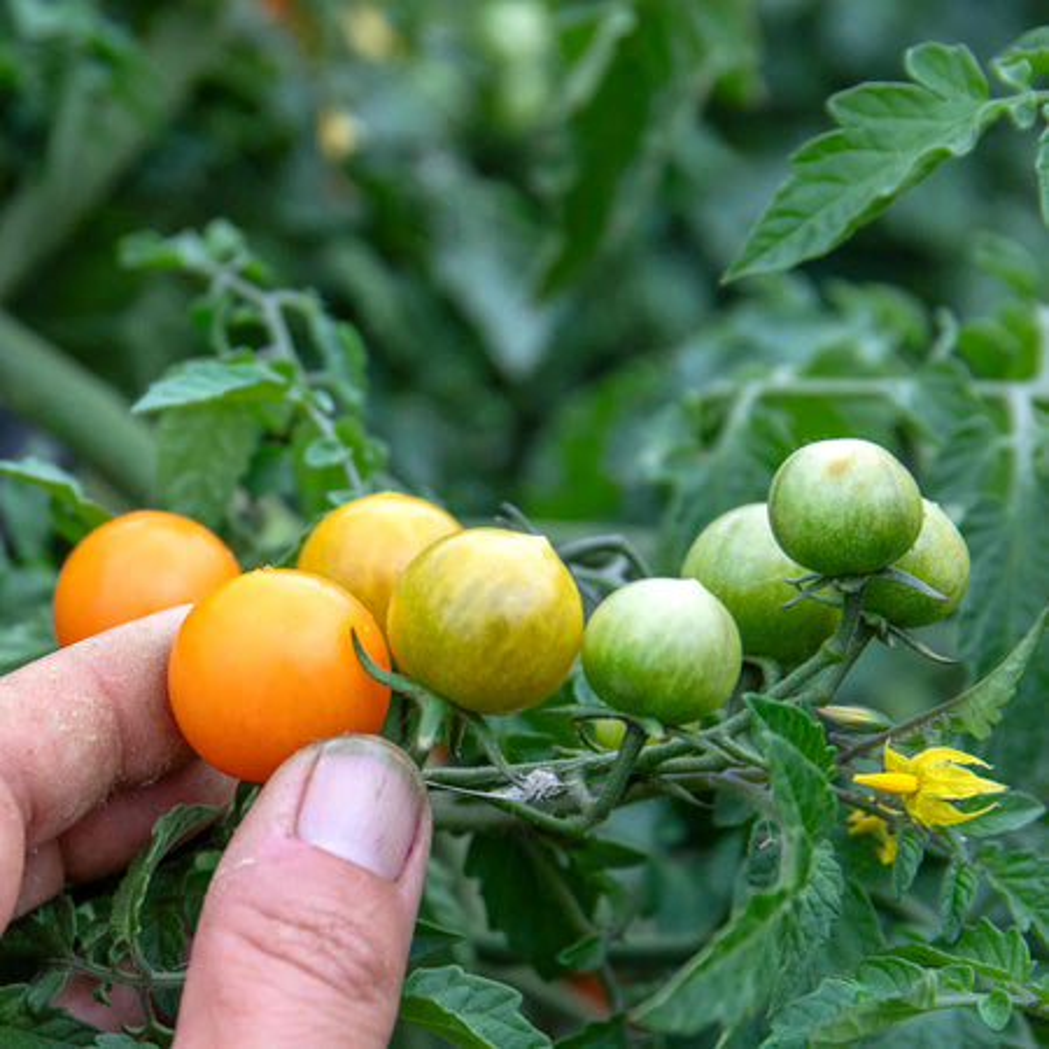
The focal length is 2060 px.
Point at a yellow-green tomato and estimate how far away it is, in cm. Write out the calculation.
Pixel: (488, 621)
Edge pixels: (390, 607), (581, 632)
Apparent size = sqrt((581 - 390)^2 + (632 - 607)^2) = 193 px
True size: about 2.5 cm
Distance from the camera = focal length * true size / apparent size = 2060 * 2.5 / 193 = 26.7 cm
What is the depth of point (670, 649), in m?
0.262
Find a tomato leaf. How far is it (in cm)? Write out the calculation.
Pixel: (873, 157)
Edge pixels: (726, 278), (977, 66)
Apparent size = sqrt((977 - 726)^2 + (278 - 66)^2) = 329 px
True size: about 5.0 cm
Distance from the camera = focal length * true size / apparent size = 2060 * 5.0 / 329 = 31.3 cm
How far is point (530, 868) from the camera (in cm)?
33.6
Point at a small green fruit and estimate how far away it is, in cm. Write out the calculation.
Pixel: (663, 651)
Edge pixels: (583, 637), (740, 663)
Apparent size = sqrt((740 - 583)^2 + (663 - 637)^2) = 159 px
True size: about 2.0 cm
Distance from the camera = focal length * true size / apparent size = 2060 * 2.0 / 159 = 25.9 cm
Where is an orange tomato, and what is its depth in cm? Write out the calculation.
Pixel: (273, 670)
Edge pixels: (175, 719), (374, 621)
Apparent size = sqrt((374 - 175)^2 + (719 - 621)^2) = 222 px
True size: about 2.9 cm
Distance from the camera = focal length * true size / apparent size = 2060 * 2.9 / 222 = 26.9 cm
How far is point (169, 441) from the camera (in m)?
0.363
